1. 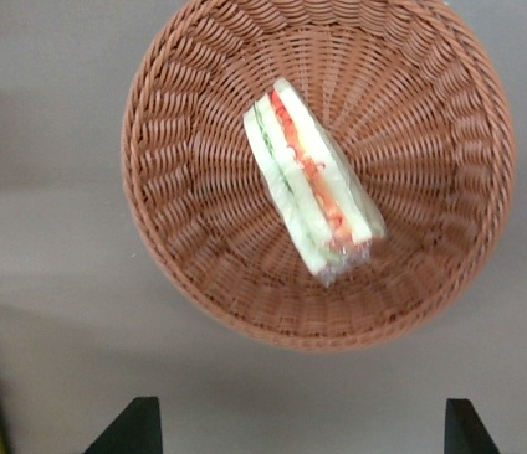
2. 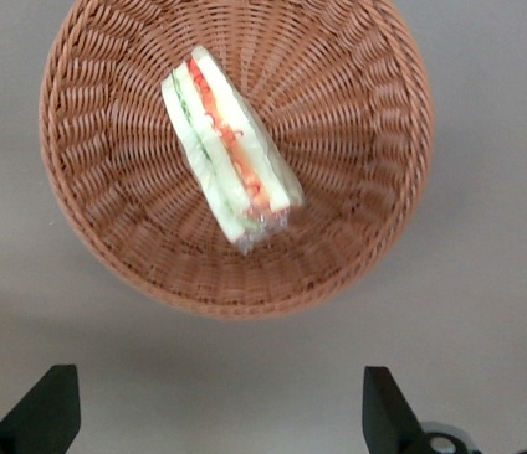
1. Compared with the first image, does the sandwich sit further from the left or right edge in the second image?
right
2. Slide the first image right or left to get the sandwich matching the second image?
left
